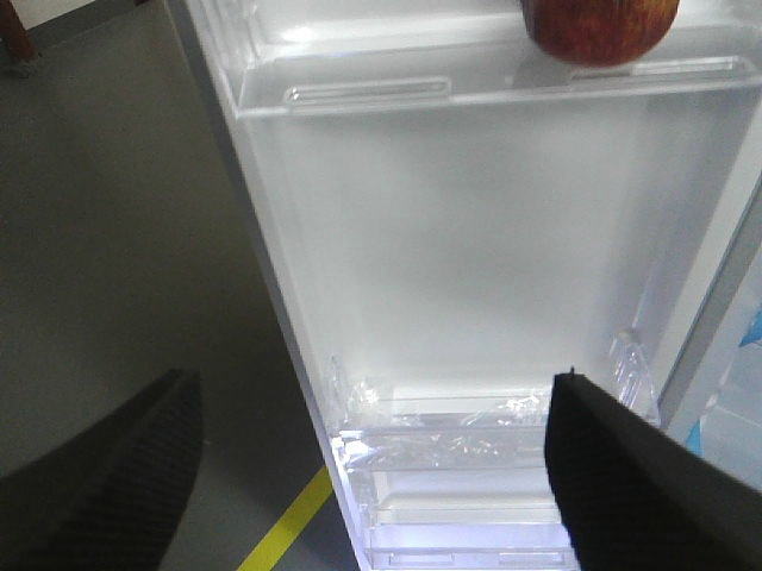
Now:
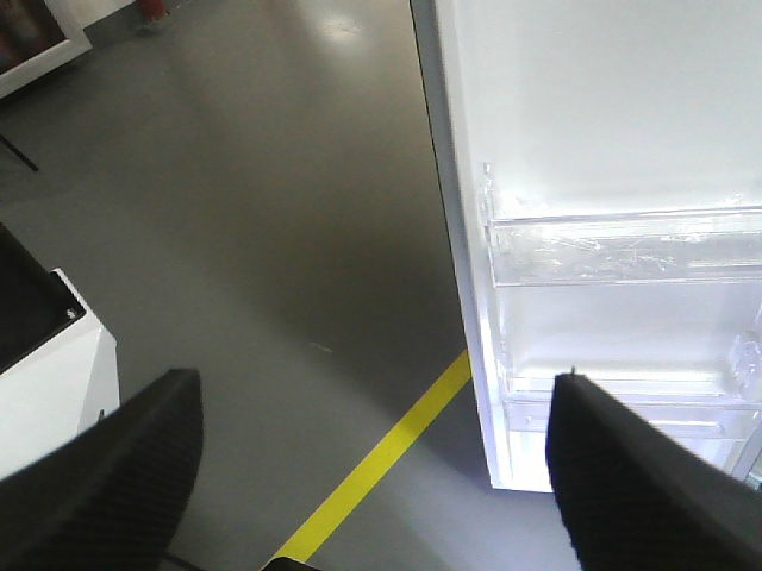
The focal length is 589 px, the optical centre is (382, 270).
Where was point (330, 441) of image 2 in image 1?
[206, 547]
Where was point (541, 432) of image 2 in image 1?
[405, 558]
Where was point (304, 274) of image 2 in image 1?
[182, 356]
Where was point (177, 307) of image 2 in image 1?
[40, 397]
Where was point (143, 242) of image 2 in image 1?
[2, 319]
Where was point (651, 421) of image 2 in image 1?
[501, 551]
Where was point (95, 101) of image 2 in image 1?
out of view
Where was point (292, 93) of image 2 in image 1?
[173, 152]
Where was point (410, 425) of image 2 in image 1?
[288, 526]
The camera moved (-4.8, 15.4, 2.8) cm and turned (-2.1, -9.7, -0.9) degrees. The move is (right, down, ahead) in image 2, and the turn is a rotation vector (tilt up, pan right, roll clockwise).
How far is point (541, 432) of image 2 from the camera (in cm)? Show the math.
In image 1: (405, 558)
Lens distortion: small
With the camera's turn undone = (405, 558) rotated by (2.1, 9.7, 0.9) degrees = (501, 538)
Disparity in y = 538 - 432 = 106 px
Pixels from centre = 538 - 270 = 268 px
Depth = (focal length · move down - pixels from centre · move ahead) / disparity = (589 · 15.4 - 268 · 2.8) / 106 = (9070.6 - 750.4) / 106 = 8320.2 / 106 = 78.5 cm
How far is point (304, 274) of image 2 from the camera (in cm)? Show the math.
In image 1: (182, 356)
Lens distortion: small
With the camera's turn undone = (182, 356) rotated by (2.1, 9.7, 0.9) degrees = (288, 329)
Disparity in y = 329 - 274 = 55 px
Pixels from centre = 329 - 270 = 59 px
Depth = (focal length · move down - pixels from centre · move ahead) / disparity = (589 · 15.4 - 59 · 2.8) / 55 = (9070.6 - 165.2) / 55 = 8905.4 / 55 = 161.9 cm
